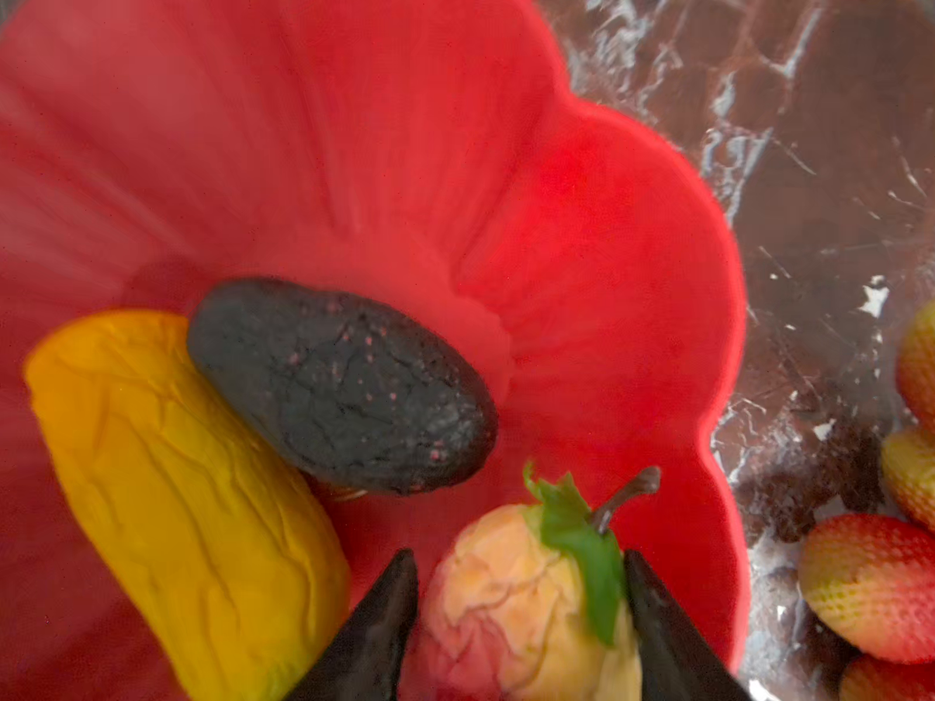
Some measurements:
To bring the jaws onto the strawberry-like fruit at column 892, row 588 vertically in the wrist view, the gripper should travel 1.2 centimeters down.
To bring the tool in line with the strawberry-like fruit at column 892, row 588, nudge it right.
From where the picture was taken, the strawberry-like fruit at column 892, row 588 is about 10.4 centimeters away.
